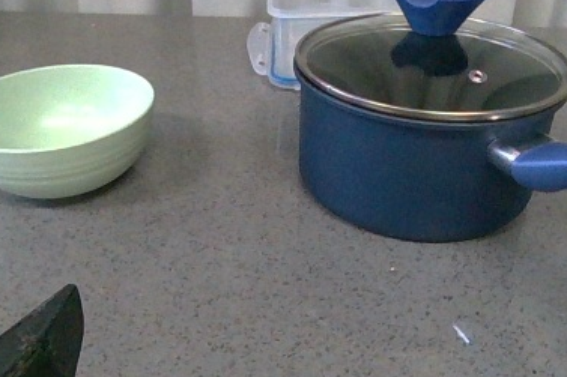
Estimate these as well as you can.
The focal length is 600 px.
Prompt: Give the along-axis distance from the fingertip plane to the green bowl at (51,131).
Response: I'd say 336 mm.

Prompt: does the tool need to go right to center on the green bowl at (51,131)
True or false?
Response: false

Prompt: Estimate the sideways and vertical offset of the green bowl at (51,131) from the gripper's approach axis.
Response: It's 176 mm to the left and 136 mm down.

